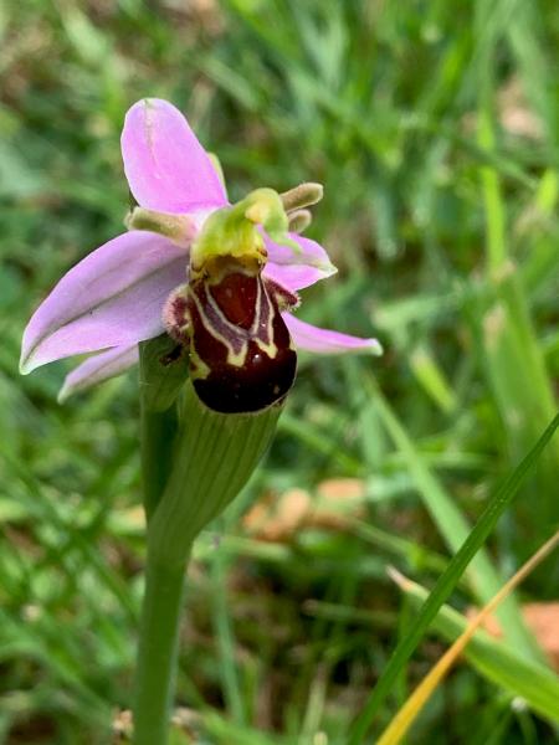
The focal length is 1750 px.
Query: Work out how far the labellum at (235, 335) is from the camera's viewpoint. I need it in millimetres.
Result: Approximately 132 mm.
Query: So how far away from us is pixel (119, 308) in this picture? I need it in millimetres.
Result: Estimated at 135 mm.
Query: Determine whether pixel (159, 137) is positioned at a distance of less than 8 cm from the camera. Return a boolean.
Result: false
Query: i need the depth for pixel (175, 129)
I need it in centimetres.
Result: 13.3 cm or so.
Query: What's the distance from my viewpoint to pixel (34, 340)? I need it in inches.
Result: That's 5.2 in.
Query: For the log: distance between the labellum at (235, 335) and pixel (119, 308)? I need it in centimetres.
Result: I'd say 0.9 cm.
